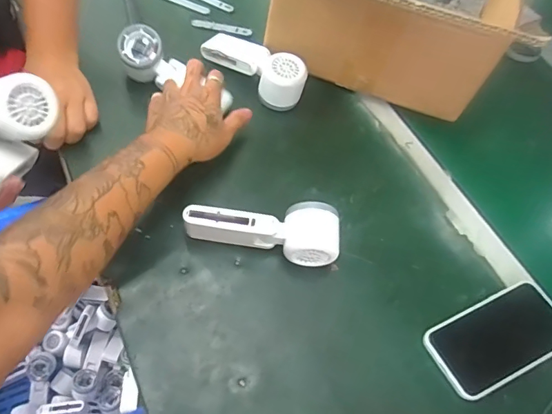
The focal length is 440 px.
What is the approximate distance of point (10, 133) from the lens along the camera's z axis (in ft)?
1.231

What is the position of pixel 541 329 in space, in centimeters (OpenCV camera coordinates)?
(26.8, 12.6, 48.3)

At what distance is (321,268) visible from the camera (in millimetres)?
501

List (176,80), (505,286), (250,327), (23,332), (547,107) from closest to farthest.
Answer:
(23,332) < (250,327) < (505,286) < (176,80) < (547,107)

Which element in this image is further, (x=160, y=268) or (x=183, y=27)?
(x=183, y=27)

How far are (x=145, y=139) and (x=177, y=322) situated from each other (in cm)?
19.1

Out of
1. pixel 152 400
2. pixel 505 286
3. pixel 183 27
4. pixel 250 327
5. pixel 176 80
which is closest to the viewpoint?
pixel 152 400

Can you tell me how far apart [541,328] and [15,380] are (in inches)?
42.93

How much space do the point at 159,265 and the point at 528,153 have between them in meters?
0.688

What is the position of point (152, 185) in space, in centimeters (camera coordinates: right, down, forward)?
(-12.0, -2.1, 41.7)

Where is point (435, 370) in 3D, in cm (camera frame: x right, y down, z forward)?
(15.7, 16.4, 45.6)

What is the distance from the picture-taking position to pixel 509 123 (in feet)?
2.772

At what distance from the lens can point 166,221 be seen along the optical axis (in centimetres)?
50.1

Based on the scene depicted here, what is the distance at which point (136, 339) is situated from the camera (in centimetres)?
42.1

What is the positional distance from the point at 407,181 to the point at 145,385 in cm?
38.6

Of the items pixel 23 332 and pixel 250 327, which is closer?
pixel 23 332

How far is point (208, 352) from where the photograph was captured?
1.413ft

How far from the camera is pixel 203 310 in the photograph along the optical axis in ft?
1.489

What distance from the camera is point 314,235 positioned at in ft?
1.550

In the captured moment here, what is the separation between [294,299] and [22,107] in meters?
0.323

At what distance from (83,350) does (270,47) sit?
829 mm

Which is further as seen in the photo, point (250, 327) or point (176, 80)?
point (176, 80)

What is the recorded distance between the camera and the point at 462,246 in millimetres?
534
